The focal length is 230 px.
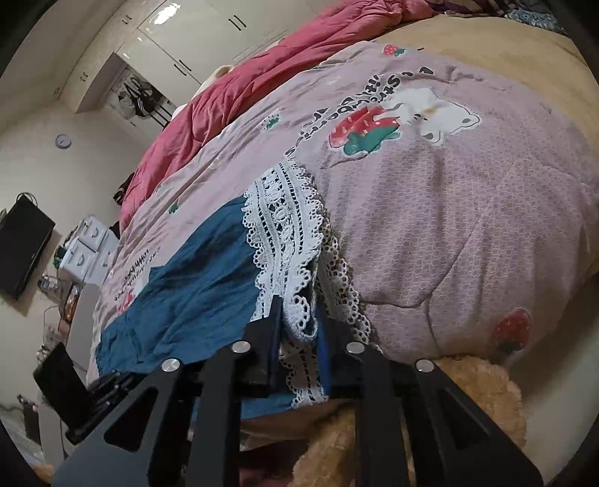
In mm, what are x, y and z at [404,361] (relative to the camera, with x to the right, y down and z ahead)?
(67, 72, 121)

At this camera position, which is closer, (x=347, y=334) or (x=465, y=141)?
(x=347, y=334)

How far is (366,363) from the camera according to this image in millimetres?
67

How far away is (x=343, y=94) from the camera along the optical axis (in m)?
0.29

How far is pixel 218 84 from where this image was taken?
2.421 ft

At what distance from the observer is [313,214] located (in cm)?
16.7

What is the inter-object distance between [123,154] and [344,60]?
10.232ft

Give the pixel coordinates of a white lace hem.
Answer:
(285, 240)

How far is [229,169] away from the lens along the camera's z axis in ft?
1.33

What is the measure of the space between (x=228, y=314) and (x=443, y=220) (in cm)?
18.0

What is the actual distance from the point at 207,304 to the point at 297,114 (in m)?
0.33

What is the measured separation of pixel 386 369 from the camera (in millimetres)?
63

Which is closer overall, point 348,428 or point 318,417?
point 348,428

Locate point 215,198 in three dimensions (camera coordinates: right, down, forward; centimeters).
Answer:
(-14.4, -8.3, 37.4)

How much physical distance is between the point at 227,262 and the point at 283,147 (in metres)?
0.20

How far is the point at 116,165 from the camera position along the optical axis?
80.40 inches

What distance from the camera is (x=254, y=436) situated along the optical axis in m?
0.17

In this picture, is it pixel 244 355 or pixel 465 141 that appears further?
pixel 465 141
